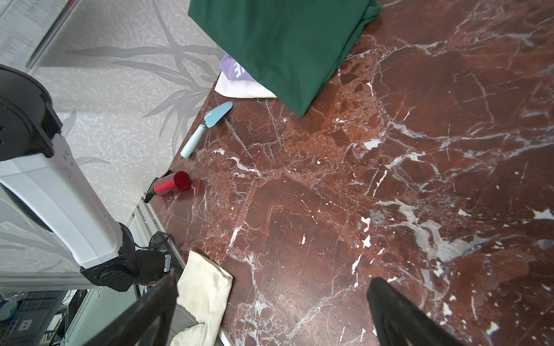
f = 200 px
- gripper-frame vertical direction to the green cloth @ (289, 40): up
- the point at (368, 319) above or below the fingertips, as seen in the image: below
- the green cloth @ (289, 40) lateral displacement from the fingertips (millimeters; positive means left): -38
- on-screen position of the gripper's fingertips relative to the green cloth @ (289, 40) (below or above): below
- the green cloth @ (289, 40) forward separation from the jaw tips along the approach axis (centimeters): 32.9
